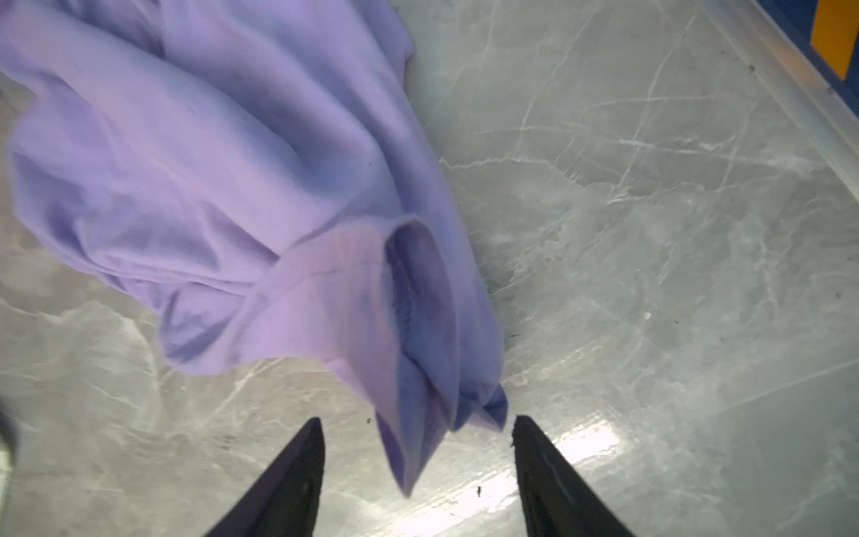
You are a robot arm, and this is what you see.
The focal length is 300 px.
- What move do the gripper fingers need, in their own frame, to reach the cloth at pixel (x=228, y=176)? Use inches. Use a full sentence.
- Reaching the cloth means the fingers travel 3.0 inches to the left, 2.4 inches up and 2.5 inches forward.
